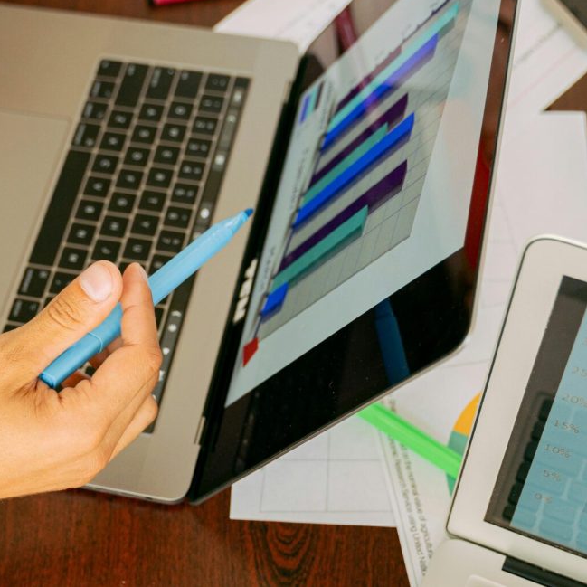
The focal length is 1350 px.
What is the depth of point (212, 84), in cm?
102.1
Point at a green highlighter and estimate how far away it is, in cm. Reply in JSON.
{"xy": [412, 438], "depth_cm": 85.1}
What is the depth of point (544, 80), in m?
0.991
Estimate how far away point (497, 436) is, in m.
0.724
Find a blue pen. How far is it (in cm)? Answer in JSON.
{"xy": [157, 293], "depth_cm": 78.0}
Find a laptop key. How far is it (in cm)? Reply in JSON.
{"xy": [60, 208], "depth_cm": 97.7}
